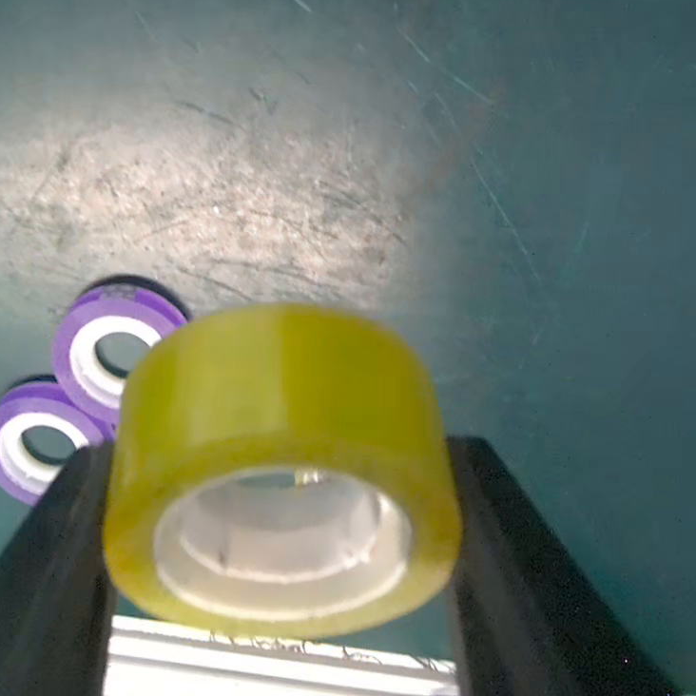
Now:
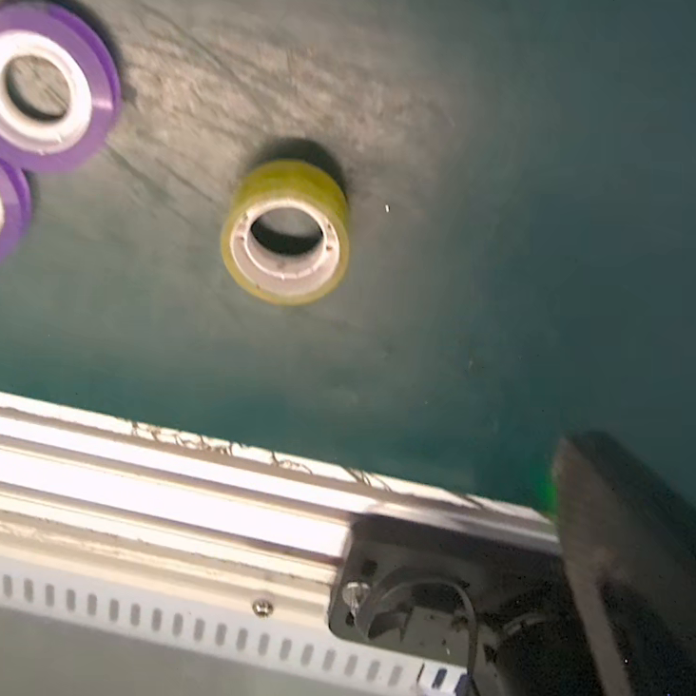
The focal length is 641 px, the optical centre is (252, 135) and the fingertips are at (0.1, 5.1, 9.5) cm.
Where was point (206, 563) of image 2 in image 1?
out of view
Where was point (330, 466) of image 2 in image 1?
[399, 656]
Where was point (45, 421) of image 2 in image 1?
[127, 634]
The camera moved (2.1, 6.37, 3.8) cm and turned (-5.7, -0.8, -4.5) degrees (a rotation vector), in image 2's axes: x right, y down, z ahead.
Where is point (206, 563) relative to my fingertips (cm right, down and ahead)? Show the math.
Match in image 1: out of view, so can't triangulate
Depth by eye ≈ 30.1 cm
Right of the camera ≈ -2.2 cm
Down from the camera ≈ 18.8 cm
From the fingertips = (right, down, depth) - fingertips = (-2.2, 18.8, 30.1) - (0.1, 5.1, 9.5) = (-2.3, 13.7, 20.6) cm
Between the fingers? no
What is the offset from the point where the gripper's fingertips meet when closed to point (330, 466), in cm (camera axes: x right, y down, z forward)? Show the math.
Match in image 1: (399, 656)
Lens distortion: small, but non-square pixels can throw off triangulation
Depth by eye ≈ 26.9 cm
Right of the camera ≈ 3.3 cm
Down from the camera ≈ 13.0 cm
From the fingertips = (right, down, depth) - fingertips = (3.3, 13.0, 26.9) - (0.1, 5.1, 9.5) = (3.2, 7.9, 17.4) cm
Between the fingers? no
